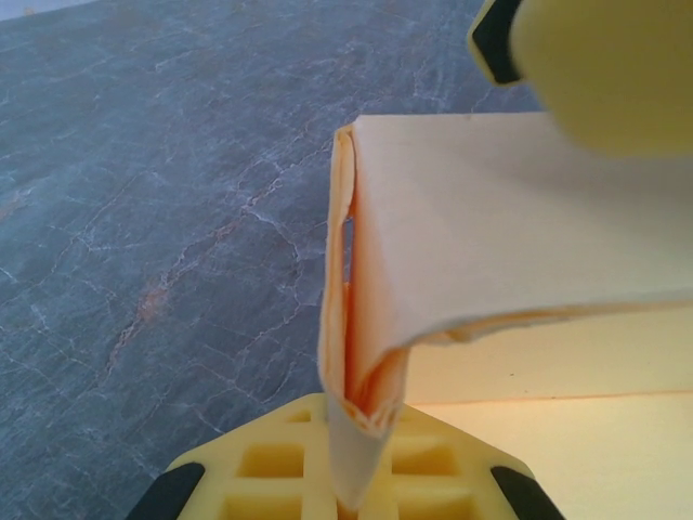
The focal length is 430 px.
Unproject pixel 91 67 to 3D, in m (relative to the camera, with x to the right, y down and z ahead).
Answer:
(-0.176, -0.136, 0.298)

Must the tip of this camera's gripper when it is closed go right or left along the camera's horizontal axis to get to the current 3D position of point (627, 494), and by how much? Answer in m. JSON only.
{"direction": "right", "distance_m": 0.079}

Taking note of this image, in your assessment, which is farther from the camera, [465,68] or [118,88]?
[465,68]

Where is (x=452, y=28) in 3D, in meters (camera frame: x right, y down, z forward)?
(0.092, -0.192, 0.350)

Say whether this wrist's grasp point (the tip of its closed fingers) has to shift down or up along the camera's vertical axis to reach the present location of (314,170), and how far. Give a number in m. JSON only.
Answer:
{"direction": "up", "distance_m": 0.083}

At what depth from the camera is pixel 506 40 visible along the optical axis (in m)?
0.095

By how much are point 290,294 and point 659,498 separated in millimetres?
133

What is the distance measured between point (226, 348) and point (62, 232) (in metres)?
0.103

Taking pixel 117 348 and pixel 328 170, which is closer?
pixel 117 348

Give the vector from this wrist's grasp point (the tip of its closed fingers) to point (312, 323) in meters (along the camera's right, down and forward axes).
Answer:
(-0.012, -0.011, 0.071)

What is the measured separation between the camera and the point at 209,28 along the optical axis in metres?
0.343

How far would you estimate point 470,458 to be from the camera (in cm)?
6.5

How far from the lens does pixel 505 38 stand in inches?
3.75

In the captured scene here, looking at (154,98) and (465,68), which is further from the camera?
(465,68)

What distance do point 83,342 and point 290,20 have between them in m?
0.312

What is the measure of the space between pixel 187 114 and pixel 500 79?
0.698ft

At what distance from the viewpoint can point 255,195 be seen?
212mm

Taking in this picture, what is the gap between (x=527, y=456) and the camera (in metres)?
0.123

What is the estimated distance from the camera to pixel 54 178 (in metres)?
0.218

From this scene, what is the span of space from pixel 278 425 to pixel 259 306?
0.316 feet

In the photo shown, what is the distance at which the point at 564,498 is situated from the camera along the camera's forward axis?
11.8 cm

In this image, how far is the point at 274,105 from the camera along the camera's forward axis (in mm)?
267

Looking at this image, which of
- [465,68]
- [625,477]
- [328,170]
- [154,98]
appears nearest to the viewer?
[625,477]

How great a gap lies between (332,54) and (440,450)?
30.8cm

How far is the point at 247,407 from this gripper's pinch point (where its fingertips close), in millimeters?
61

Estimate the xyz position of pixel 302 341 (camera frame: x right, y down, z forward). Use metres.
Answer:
(-0.014, 0.030, 0.159)

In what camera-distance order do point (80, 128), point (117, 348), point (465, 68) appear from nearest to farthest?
1. point (117, 348)
2. point (80, 128)
3. point (465, 68)
